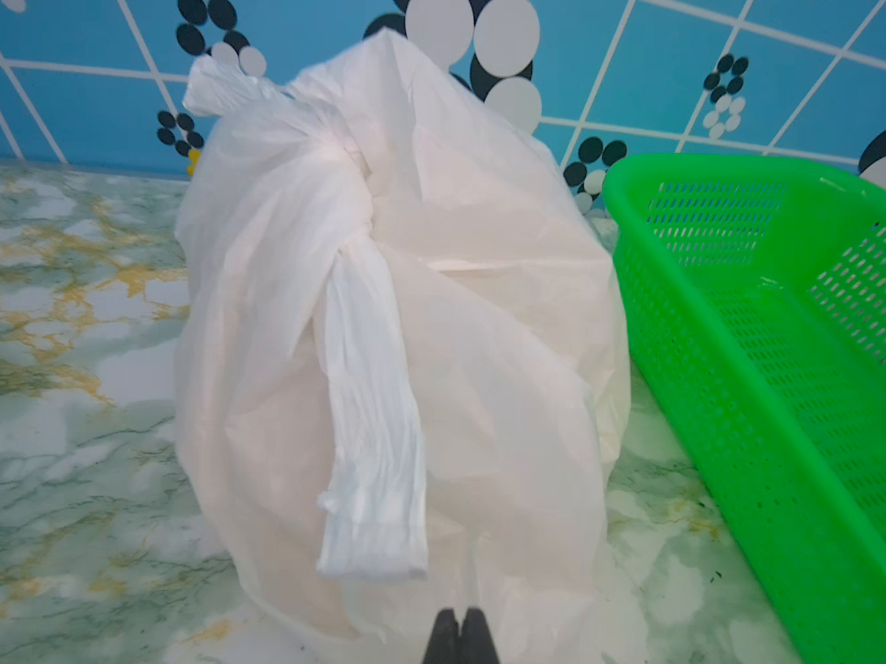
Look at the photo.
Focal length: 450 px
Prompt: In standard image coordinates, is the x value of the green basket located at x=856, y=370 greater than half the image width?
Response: Yes

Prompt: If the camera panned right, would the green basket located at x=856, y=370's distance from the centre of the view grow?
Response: No

